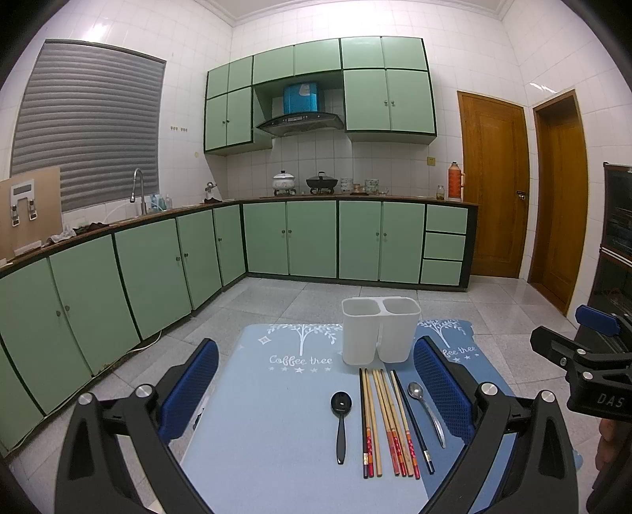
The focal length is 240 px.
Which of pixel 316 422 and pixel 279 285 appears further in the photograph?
pixel 279 285

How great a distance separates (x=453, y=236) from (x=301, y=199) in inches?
52.65

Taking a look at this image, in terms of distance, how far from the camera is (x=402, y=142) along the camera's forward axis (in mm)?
2096

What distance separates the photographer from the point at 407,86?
1.53 meters

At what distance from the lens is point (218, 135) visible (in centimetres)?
214.0

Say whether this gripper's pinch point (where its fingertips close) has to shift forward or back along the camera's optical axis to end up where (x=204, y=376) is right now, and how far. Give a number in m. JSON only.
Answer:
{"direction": "back", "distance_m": 0.037}

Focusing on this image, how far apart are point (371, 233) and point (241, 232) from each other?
4.057ft

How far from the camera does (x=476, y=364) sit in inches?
16.39

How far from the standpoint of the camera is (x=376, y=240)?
1974mm

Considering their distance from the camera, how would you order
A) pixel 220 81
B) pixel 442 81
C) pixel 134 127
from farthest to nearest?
pixel 220 81 > pixel 442 81 > pixel 134 127

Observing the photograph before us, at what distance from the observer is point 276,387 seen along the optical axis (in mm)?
409

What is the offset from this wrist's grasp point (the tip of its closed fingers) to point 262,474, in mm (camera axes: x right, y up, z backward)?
(-72, -245, -105)

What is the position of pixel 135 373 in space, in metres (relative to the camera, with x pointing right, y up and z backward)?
(-1.023, -0.590, -0.991)

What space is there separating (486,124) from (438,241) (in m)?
1.53

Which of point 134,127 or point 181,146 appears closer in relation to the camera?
point 134,127

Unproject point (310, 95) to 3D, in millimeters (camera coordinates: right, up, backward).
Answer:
(-57, 1689, -1915)

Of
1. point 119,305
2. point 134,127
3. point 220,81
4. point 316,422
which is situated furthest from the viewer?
point 220,81

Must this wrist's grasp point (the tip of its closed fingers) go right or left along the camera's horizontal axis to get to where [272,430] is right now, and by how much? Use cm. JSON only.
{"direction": "left", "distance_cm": 6.8}

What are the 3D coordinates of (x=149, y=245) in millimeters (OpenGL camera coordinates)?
(-1023, 143, -1224)

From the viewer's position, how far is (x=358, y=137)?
203.5 cm

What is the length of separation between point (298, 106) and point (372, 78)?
2.536 ft

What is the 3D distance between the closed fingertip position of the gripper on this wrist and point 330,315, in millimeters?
1579

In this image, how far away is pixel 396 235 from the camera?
1.91 metres

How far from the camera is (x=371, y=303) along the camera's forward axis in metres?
0.48

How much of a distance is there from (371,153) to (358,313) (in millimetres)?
2212

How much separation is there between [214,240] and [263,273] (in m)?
0.68

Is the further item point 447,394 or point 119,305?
point 119,305
